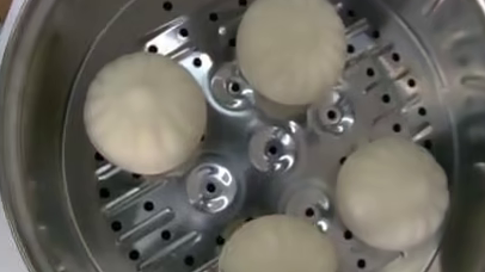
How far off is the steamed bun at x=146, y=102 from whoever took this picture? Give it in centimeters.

roughly 23.0cm

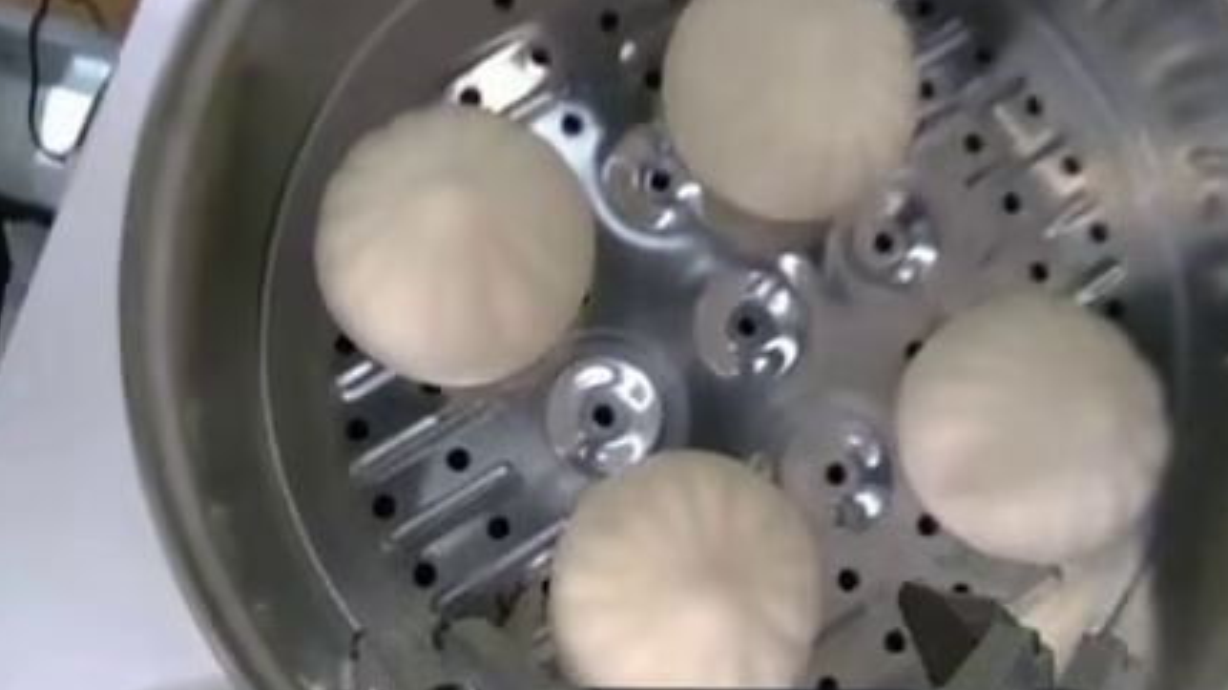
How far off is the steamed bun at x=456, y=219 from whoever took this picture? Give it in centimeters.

roughly 24.0cm

